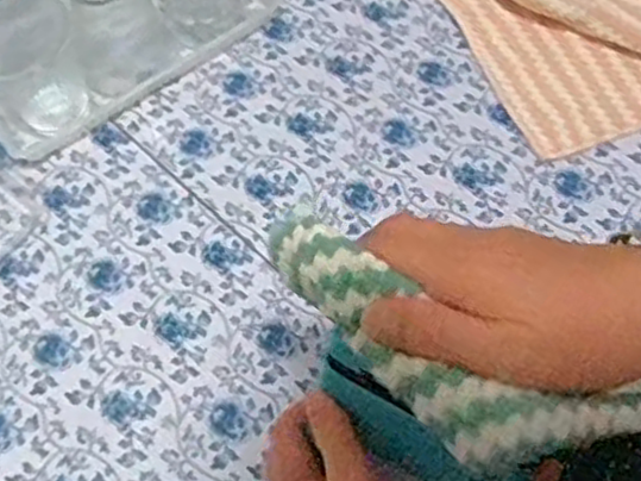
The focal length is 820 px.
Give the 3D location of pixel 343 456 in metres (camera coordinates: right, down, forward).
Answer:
(0.008, 0.080, 0.308)

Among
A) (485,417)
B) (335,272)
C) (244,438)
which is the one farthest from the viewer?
(244,438)

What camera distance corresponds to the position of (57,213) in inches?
23.09

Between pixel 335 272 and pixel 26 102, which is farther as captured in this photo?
pixel 26 102

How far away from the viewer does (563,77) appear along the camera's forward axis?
0.63 meters

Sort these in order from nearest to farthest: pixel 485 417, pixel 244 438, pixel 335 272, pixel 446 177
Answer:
pixel 485 417
pixel 335 272
pixel 244 438
pixel 446 177

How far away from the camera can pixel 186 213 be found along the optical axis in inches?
23.05

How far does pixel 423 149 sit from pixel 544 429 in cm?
36.4

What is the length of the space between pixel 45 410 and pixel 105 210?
14.7 cm

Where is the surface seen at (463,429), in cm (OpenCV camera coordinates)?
(4.6, 6.0, 26.8)

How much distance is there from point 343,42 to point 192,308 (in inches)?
9.74

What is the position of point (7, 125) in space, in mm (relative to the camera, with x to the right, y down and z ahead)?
(-237, -87, 614)

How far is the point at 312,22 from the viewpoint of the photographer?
65.8cm

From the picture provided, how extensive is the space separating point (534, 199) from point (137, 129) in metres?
0.30

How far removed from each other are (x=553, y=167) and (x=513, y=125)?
4.5cm

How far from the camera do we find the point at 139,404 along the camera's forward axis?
52.5 cm

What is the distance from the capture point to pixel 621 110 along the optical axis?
0.62 m

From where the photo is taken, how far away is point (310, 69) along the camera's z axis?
63.9 cm

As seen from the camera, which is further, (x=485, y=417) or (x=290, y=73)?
(x=290, y=73)

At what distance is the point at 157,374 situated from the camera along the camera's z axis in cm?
53.4

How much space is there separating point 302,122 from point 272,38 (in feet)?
0.27

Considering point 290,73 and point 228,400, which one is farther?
point 290,73

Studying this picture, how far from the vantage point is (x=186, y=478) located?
50.5cm
